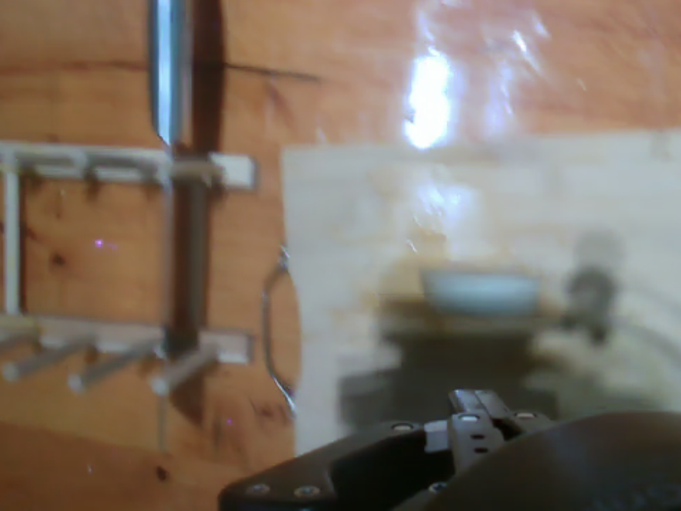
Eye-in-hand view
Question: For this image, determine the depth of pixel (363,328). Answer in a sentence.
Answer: In this image, the depth of pixel (363,328) is roughly 431 millimeters.

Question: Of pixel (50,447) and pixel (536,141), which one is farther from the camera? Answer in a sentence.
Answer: Given pixel (536,141) and pixel (50,447), the farther one from the lens is pixel (50,447).

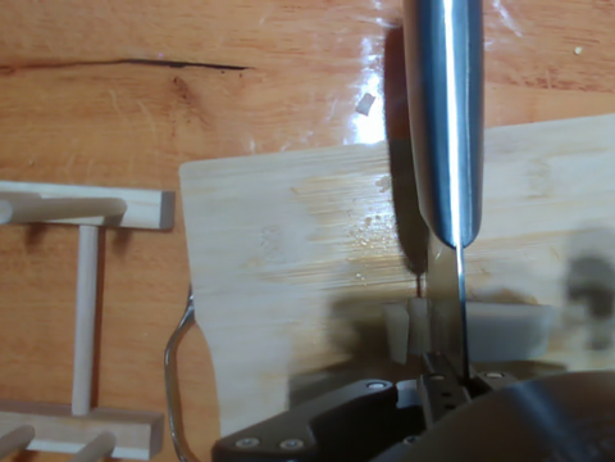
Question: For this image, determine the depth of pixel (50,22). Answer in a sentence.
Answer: In this image, the depth of pixel (50,22) is roughly 316 millimeters.

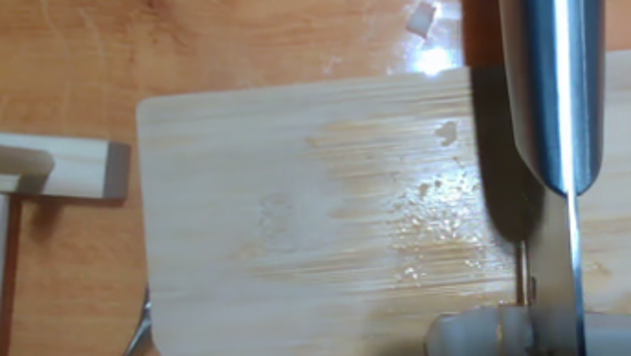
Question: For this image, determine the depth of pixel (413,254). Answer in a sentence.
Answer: In this image, the depth of pixel (413,254) is roughly 270 millimeters.

